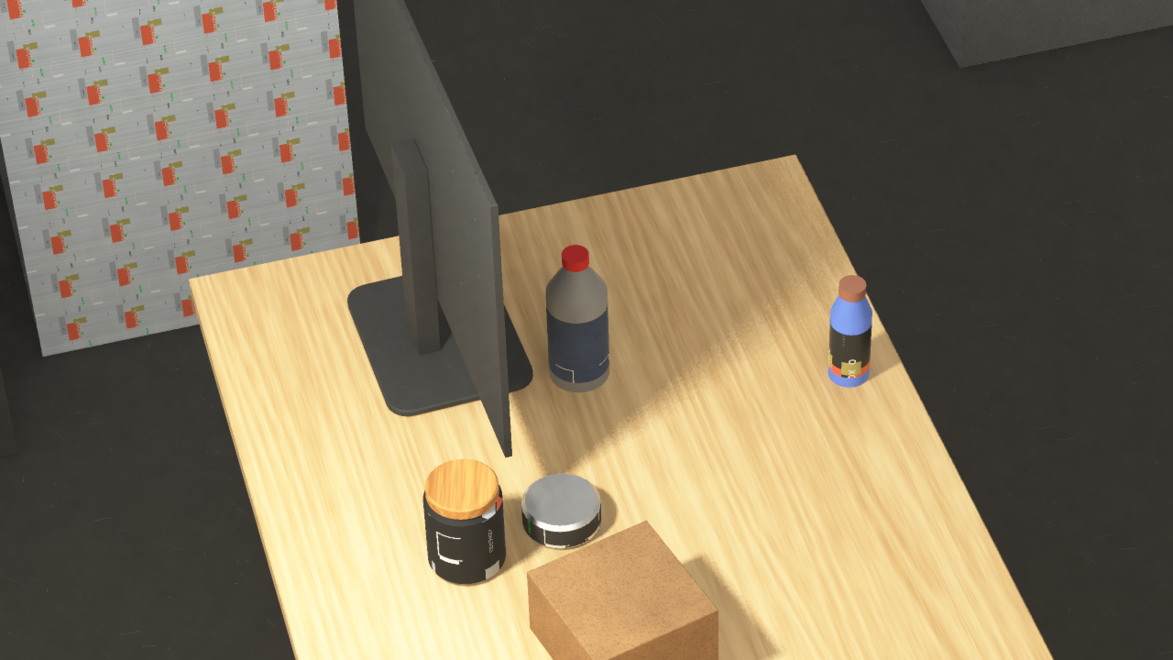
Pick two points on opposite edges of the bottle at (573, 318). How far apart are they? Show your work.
Actual span ≈ 6.7 cm
Endpoints: (547, 319), (608, 317)
Span in the image = √((608 - 547)² + (319 - 317)²) = 61 px
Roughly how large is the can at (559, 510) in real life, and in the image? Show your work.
Actual span ≈ 8.4 cm
Endpoints: (521, 510), (600, 510)
Span in the image = 600 - 521 = 79 px
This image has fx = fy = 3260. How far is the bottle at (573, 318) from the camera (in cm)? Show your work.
Depth = focal length × actual span / span in the image = 3260 × 6.7 / 61 = 358.1 cm
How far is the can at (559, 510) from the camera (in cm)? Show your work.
Depth = focal length × actual span / span in the image = 3260 × 8.4 / 79 = 346.6 cm
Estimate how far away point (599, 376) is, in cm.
364.2
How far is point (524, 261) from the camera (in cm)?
380.6
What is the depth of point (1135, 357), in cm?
455.4
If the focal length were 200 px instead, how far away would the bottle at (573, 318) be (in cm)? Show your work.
Depth = focal length × actual span / span in the image = 200 × 6.7 / 61 = 22.0 cm
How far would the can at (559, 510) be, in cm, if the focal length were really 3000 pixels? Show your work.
Depth = focal length × actual span / span in the image = 3000 × 8.4 / 79 = 319.0 cm
